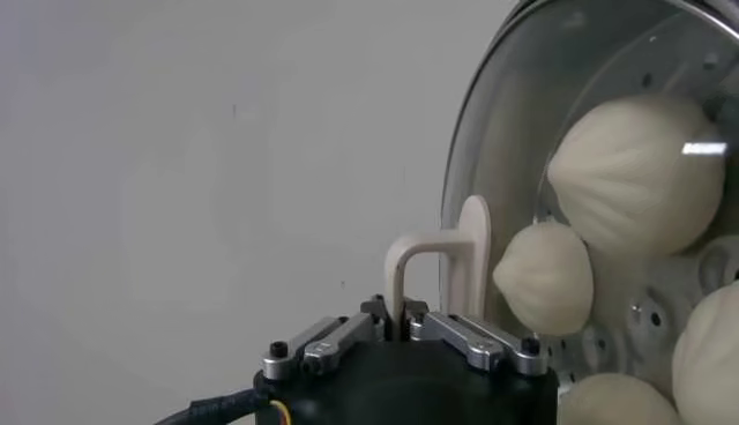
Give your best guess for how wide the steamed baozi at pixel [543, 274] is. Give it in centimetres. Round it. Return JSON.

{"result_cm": 6}

